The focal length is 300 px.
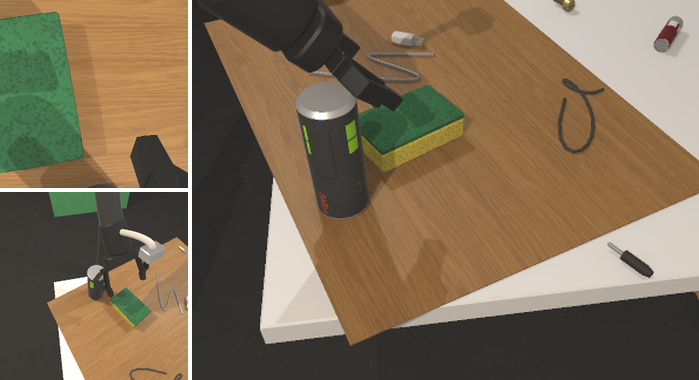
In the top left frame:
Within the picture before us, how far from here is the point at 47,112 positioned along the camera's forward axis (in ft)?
0.681

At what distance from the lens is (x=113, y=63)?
0.258 metres

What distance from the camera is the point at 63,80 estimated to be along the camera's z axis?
21.2 centimetres

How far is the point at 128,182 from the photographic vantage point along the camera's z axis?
25.4cm

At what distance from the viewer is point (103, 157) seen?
0.819 feet

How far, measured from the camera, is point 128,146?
0.257 meters

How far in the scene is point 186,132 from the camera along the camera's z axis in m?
0.273

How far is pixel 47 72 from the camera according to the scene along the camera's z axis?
0.209 meters
